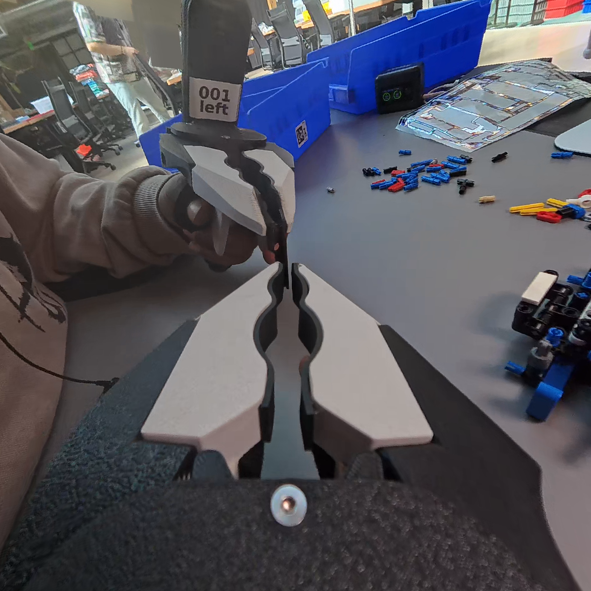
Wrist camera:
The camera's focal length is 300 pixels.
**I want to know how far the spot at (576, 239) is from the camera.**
21.9 cm

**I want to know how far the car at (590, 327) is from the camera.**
14.4 cm

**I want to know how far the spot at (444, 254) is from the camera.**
24.5 cm

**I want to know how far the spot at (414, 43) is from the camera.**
52.8 cm

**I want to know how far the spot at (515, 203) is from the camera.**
26.6 cm

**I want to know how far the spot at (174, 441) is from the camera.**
6.3 cm

